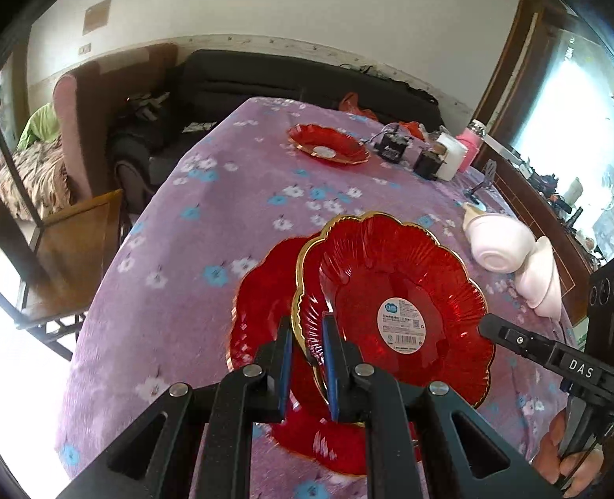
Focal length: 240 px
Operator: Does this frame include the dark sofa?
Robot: Yes
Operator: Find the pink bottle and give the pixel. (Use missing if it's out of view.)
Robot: column 472, row 145
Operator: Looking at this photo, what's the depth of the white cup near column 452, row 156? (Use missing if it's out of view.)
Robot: Measured from the camera, the white cup near column 452, row 156 is 491 mm away.
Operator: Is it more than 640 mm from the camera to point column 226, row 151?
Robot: No
